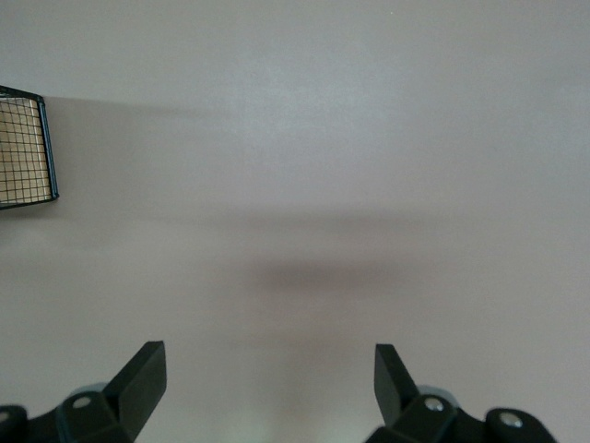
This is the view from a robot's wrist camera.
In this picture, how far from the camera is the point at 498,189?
533 millimetres
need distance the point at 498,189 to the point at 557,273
169 millimetres
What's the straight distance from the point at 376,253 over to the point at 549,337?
320 millimetres
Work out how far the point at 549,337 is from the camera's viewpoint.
576 millimetres
